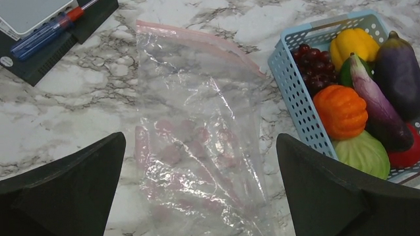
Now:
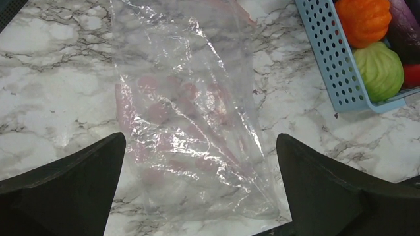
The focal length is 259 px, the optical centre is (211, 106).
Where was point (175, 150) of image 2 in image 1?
[184, 190]
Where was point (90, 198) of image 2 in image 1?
on the gripper
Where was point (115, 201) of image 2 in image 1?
[125, 233]
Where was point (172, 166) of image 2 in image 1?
[181, 205]
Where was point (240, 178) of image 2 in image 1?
[243, 221]
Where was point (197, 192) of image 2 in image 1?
[202, 231]
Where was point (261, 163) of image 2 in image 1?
[264, 208]
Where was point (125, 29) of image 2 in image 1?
[148, 77]
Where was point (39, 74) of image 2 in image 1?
[71, 113]
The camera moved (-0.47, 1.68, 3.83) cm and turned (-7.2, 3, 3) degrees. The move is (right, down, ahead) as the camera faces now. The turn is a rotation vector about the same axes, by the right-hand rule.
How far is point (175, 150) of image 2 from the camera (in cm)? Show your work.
In image 1: (184, 190)
Lens distortion: small
With the camera's turn undone = (184, 190) rotated by (7.2, -3, -3) degrees = (175, 157)
Parallax in y = 157 − 150 = 7 px, too small to triangulate
Depth ≈ 37.6 cm
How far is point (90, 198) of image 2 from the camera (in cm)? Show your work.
In image 1: it moves with the camera, so can't triangulate
Depth ≈ 10.7 cm
